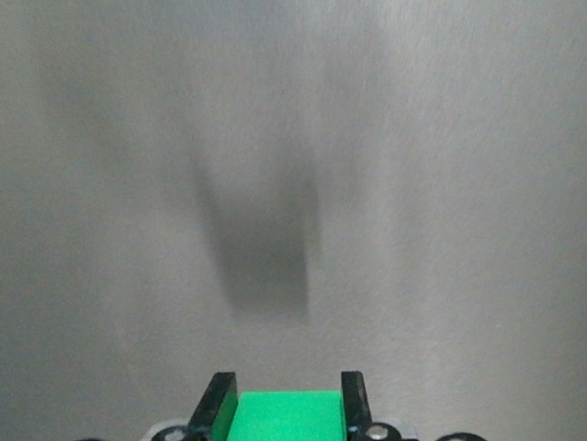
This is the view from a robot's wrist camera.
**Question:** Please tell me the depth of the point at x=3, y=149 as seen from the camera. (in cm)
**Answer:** 21.3 centimetres.

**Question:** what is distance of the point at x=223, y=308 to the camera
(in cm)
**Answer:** 22.2 centimetres.

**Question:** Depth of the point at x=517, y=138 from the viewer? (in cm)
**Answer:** 19.4 centimetres.

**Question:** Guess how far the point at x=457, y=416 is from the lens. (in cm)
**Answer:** 22.5 centimetres.

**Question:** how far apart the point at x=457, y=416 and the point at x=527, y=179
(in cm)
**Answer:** 12.1 centimetres.

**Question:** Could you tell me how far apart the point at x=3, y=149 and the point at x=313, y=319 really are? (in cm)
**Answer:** 15.9 centimetres.

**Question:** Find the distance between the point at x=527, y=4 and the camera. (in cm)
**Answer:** 18.3 centimetres.

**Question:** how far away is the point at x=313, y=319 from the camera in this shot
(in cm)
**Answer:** 22.0 centimetres.

